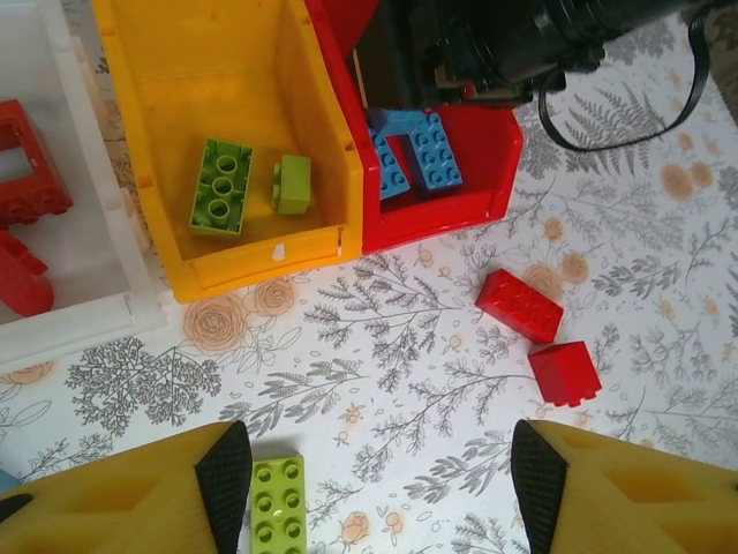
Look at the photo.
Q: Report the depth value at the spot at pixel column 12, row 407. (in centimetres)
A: 25.1 centimetres.
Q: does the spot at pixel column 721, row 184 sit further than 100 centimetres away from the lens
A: No.
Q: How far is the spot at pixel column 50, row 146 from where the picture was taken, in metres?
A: 0.285 metres.
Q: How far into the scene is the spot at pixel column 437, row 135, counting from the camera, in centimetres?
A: 35.2 centimetres.
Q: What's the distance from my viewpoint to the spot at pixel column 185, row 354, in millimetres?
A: 284 millimetres.
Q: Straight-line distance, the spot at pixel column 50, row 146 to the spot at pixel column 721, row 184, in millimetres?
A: 616 millimetres.
